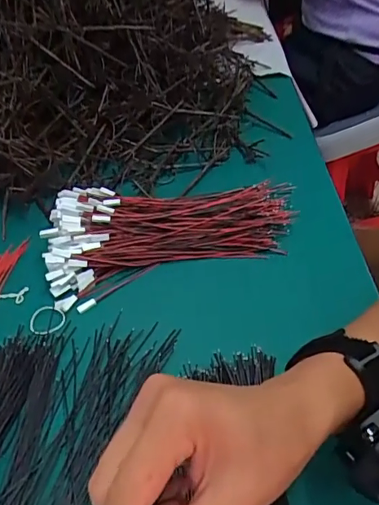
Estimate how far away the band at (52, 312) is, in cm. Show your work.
Edges: (29, 320), (66, 320)
Physical size: about 3.6 cm
Apparent size = 66 - 29 = 37 px
Focal length: about 480 px
Distance = focal length * physical size / apparent size = 480 * 3.6 / 37 = 46.7 cm
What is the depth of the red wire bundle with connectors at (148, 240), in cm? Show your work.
Edges: (42, 257), (292, 190)
Physical size: about 28.6 cm
Apparent size = sqrt((292 - 42)^2 + (257 - 190)^2) = 259 px
Distance = focal length * physical size / apparent size = 480 * 28.6 / 259 = 53.0 cm
